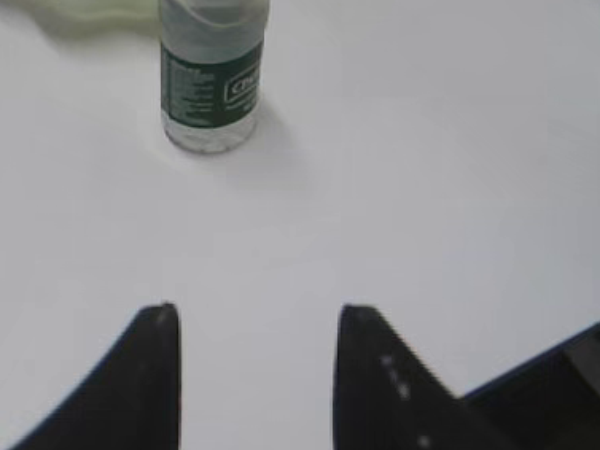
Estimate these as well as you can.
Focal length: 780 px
<question>Could you estimate how far the bottle at [212, 40] is from the camera? (in millimetres) A rough figure will do. Don't use digits.</question>
<answer>Three hundred eighty-three millimetres.</answer>
<question>How much distance separates the camera from point [350, 99]? (in millimetres) A rough figure will do. Don't use digits.</question>
<answer>Four hundred ninety-nine millimetres.</answer>
<question>Is point [306, 387] or point [411, 438] the nearer one?</question>
<answer>Point [411, 438].</answer>
<question>Between point [306, 387] and the bottle at [212, 40], what's the distance? (in millimetres) A rough figure will do. Don't use digits.</question>
<answer>One hundred seventy-four millimetres.</answer>
<question>Camera-to-point [260, 244] range? (in millimetres) A rough figure will do. Don't use digits.</question>
<answer>Four hundred twenty-three millimetres.</answer>
<question>Point [86, 395] is how far from the camera? (in millimetres) A rough figure will do. Don't use digits.</question>
<answer>Ninety-one millimetres.</answer>
<question>If you measured from the camera, would point [514, 75] or point [188, 339] be closer?</question>
<answer>Point [188, 339].</answer>
